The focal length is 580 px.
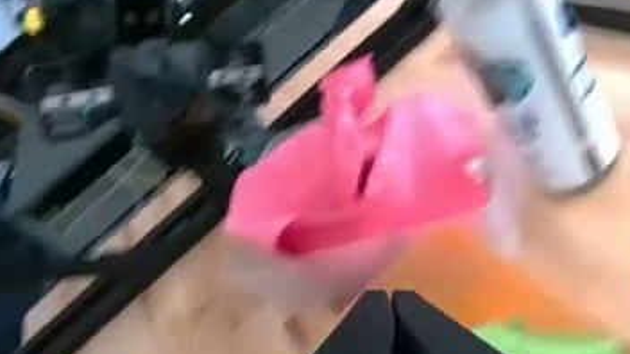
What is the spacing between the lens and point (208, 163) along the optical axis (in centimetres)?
68.0

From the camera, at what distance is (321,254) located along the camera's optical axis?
0.46 meters

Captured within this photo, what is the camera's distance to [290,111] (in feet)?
2.64

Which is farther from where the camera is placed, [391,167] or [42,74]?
[391,167]

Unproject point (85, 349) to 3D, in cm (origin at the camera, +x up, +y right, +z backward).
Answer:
(-21.0, -27.8, -70.2)

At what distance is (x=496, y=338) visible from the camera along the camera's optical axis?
26.1cm

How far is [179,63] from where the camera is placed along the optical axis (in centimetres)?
44.1

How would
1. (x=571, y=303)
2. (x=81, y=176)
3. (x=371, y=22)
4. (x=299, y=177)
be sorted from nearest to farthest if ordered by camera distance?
(x=571, y=303), (x=299, y=177), (x=371, y=22), (x=81, y=176)

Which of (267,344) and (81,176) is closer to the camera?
(267,344)

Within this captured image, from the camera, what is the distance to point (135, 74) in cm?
43.1

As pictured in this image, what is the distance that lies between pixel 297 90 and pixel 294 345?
0.45 meters

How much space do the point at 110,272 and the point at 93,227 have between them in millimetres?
285

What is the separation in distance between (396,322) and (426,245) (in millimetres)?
334

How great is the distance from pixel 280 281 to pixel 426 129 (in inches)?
7.49

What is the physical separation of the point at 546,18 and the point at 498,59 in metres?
0.04

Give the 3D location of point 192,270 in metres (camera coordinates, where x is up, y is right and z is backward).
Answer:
(-0.112, -0.143, -0.687)

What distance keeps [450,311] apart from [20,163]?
1.08 m

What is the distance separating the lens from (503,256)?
401 millimetres

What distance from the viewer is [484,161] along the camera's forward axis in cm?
50.4

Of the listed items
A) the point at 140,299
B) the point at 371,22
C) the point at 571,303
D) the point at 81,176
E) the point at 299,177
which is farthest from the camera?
the point at 81,176

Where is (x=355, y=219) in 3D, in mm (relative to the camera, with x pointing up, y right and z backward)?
(-35, 34, -478)

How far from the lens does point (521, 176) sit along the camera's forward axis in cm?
48.2
